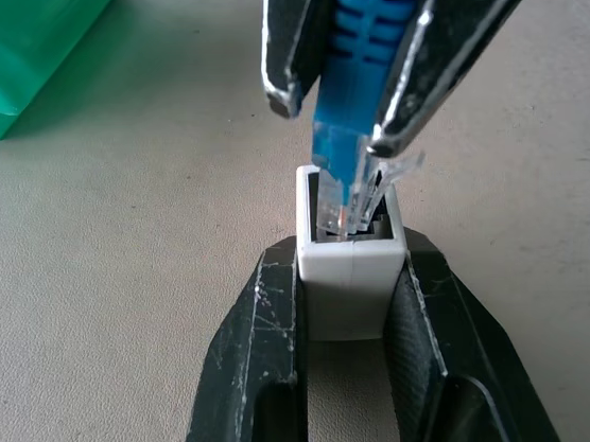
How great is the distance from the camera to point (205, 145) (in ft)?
0.408

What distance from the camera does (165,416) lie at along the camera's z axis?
0.081 metres

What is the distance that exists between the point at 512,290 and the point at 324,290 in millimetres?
49

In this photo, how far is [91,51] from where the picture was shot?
0.505 feet

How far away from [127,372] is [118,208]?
0.146ft

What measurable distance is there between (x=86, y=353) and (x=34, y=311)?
1.8 centimetres

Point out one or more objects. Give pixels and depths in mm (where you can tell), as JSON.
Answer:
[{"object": "clear plug", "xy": [346, 206]}, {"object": "white coupler", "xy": [348, 276], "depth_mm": 72}]

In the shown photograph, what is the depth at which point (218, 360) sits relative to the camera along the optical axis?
0.062m

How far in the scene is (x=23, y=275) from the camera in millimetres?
100

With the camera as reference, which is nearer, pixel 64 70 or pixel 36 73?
pixel 36 73

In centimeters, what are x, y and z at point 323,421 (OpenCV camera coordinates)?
(0.5, 3.7, 7.7)

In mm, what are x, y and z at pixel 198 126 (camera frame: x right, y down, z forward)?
(-29, -29, 129)

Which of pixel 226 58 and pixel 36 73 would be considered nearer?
pixel 36 73

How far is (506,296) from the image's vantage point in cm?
9.4

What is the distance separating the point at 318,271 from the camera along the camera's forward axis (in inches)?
2.81

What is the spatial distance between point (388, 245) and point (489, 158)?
69 millimetres

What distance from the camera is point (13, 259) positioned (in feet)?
0.337

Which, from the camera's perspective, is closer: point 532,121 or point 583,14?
point 532,121
